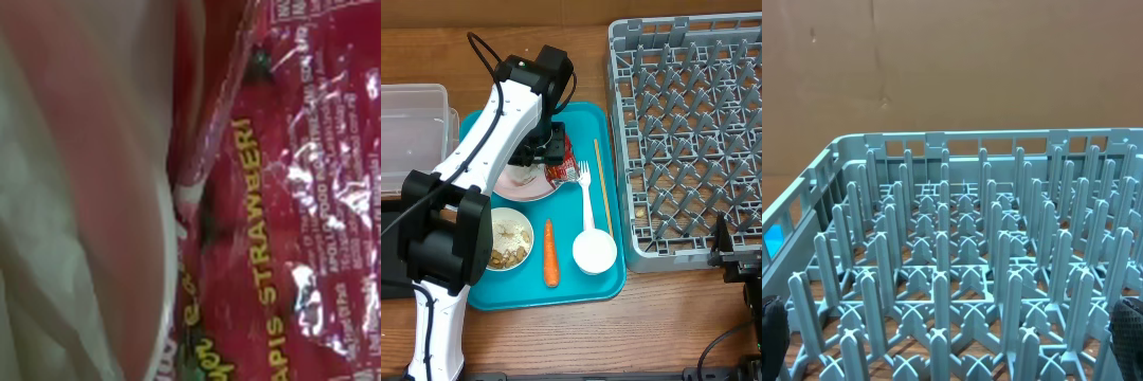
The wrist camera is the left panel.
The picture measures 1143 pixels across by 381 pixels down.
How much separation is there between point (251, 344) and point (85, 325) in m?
0.037

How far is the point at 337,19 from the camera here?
11.2cm

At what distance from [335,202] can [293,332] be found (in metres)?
0.022

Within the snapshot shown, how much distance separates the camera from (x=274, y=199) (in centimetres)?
12.2

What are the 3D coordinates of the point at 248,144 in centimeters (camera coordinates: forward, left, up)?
(11.8, -0.8, 0.7)

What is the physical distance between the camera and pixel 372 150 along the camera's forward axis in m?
0.119

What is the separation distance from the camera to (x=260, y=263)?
124 millimetres

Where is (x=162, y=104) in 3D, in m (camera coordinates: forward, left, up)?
(0.133, 0.005, 0.015)

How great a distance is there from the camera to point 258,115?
0.383 feet

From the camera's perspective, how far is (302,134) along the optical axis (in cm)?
11.8

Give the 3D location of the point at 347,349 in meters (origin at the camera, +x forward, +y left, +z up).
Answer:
(0.129, -0.025, -0.026)

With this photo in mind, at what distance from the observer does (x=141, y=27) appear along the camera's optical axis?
0.132 meters

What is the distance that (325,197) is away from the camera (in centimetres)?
12.1

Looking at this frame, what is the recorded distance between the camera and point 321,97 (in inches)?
4.60
